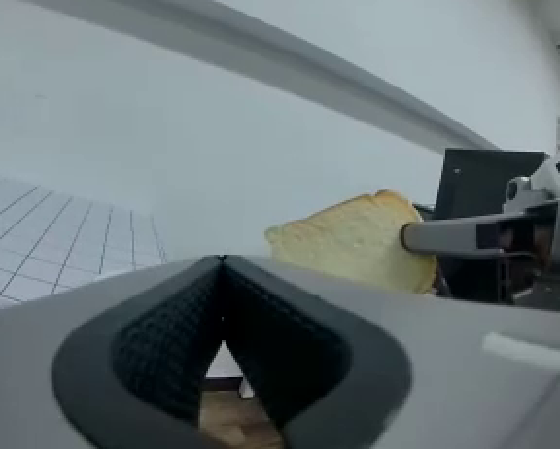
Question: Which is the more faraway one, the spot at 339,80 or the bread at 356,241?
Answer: the spot at 339,80

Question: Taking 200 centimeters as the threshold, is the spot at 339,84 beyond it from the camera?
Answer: no

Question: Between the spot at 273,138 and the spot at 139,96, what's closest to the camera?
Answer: the spot at 139,96

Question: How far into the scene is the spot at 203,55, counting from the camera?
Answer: roughly 85.2 centimeters

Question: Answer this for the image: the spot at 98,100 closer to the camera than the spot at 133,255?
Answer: no

